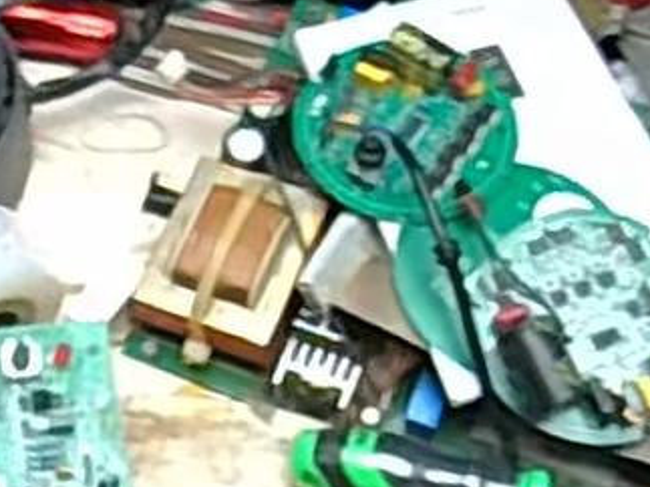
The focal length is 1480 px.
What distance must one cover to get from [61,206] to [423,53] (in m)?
0.140

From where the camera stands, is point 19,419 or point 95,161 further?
point 95,161

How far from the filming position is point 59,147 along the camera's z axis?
1.750 feet

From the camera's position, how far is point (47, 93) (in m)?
0.517

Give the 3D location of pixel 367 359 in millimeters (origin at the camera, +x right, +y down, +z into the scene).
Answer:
(13, 37, 479)

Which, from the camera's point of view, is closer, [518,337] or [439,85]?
[518,337]

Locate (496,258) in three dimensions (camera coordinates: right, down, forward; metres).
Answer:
(0.052, 0.005, 0.463)

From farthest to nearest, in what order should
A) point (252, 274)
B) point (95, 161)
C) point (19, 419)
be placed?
point (95, 161) > point (252, 274) > point (19, 419)

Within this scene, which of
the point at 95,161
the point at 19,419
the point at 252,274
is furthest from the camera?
the point at 95,161

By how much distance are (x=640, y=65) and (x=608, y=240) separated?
113 mm

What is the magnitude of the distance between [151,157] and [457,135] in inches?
4.57

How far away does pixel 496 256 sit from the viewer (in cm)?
46.4

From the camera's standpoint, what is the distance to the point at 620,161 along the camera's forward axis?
0.501 metres

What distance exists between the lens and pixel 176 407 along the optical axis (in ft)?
1.589

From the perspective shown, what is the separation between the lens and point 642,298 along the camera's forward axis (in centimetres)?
46.4

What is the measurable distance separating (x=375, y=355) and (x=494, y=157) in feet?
0.243

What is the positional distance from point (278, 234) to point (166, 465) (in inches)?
3.25

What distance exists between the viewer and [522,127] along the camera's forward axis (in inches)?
19.64

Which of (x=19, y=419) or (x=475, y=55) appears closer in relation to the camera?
(x=19, y=419)

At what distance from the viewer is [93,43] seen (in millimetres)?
548

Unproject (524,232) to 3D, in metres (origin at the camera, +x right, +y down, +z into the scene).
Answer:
(0.062, -0.004, 0.470)

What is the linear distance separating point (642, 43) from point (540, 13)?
0.061 meters

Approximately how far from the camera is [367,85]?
0.492m
